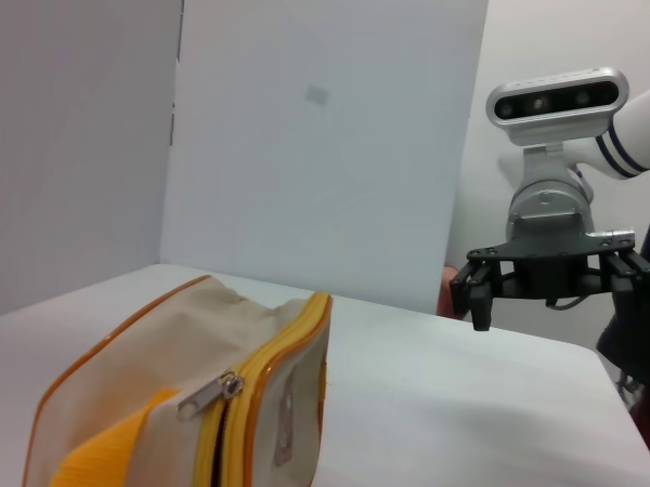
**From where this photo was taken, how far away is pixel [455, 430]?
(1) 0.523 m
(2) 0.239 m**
(1)

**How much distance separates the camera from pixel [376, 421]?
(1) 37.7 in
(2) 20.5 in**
(2)

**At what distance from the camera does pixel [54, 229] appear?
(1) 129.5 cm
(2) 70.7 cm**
(2)

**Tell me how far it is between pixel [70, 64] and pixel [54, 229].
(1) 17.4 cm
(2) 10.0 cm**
(1)

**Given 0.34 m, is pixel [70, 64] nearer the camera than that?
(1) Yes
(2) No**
(2)

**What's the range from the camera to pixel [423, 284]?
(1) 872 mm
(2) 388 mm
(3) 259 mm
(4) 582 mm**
(1)

